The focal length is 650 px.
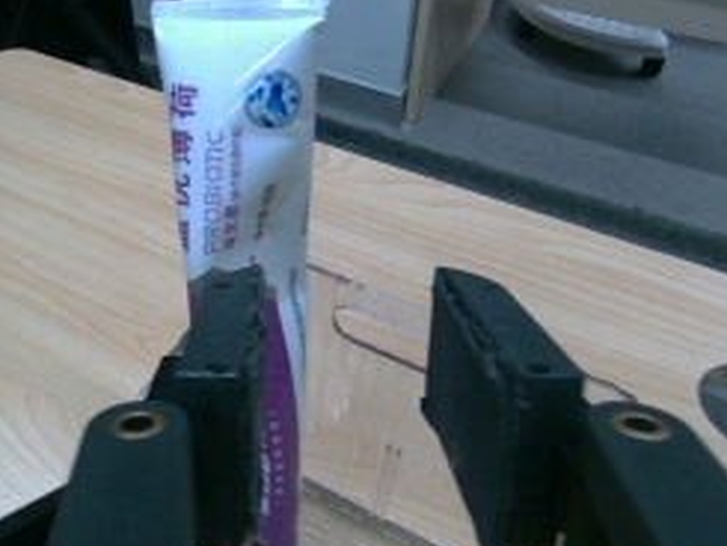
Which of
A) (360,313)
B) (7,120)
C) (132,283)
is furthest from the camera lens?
(7,120)

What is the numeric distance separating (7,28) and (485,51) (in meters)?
1.167

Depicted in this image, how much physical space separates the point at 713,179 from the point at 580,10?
0.487 meters

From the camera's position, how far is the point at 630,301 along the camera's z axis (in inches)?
13.60

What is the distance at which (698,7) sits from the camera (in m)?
1.151

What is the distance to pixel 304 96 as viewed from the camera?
12.8 centimetres

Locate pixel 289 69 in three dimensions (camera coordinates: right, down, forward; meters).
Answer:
(-0.014, -0.038, 0.121)

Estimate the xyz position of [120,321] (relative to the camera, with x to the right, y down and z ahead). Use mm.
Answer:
(-120, 24, 308)

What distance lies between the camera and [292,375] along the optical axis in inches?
6.65

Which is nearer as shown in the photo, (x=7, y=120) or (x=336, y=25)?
(x=7, y=120)

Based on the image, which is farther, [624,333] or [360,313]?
[624,333]

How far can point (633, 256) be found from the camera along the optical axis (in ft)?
1.210

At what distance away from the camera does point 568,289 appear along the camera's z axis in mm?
349

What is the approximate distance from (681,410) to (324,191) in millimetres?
217

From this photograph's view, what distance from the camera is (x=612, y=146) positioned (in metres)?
1.491

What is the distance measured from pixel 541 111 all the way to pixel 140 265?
1402 mm

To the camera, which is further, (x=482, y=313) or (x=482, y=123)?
(x=482, y=123)

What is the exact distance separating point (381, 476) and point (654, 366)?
15.7 centimetres

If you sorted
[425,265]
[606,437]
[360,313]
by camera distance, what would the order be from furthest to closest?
[425,265]
[360,313]
[606,437]

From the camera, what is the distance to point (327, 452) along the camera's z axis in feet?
0.793

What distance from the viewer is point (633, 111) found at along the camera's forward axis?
1598mm

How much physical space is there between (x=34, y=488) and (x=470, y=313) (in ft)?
0.759

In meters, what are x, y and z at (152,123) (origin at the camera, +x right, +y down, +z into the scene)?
(-0.144, -0.102, 0.427)
